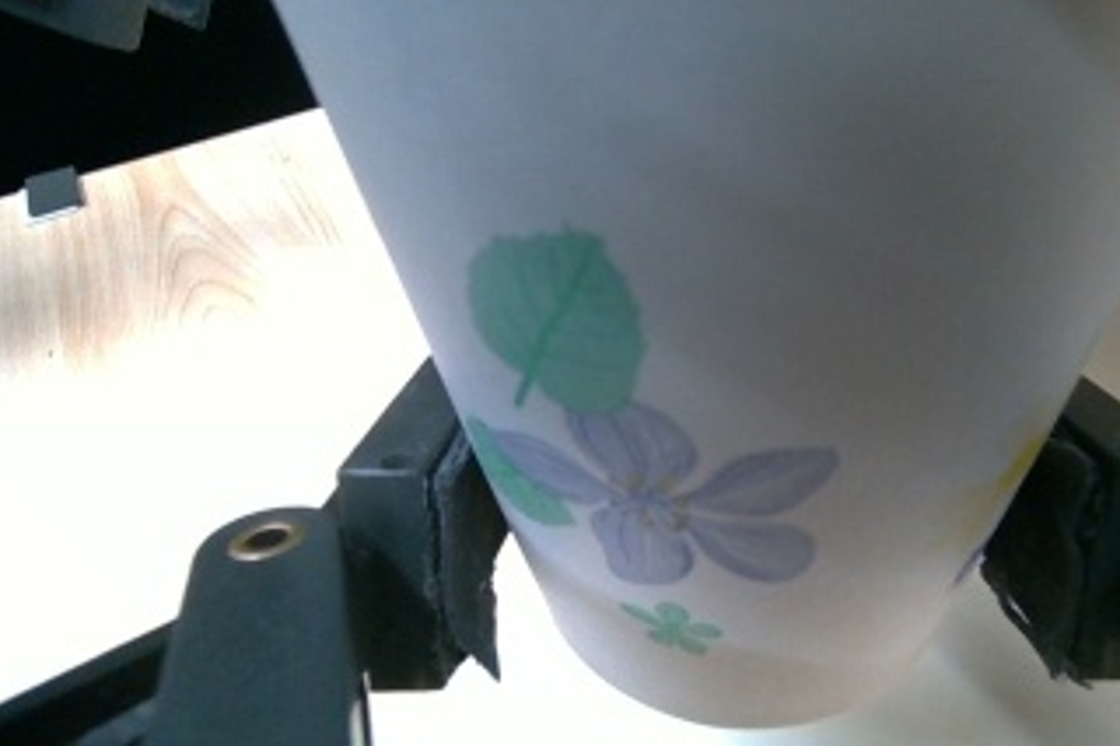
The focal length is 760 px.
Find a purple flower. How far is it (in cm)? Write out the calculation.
Location: (659, 520)
Edge pixels: (517, 465), (806, 533)
Size in the image = √((806 - 517)² + (533 - 465)²) = 297 px
Actual size ≈ 2.4 cm
Distance = focal length × actual size / size in the image = 760 × 2.4 / 297 = 6.1 cm
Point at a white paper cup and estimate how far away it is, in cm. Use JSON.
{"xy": [775, 148], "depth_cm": 3.7}
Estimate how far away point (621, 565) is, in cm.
6.5
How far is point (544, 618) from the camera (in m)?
0.155
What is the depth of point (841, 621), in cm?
6.9
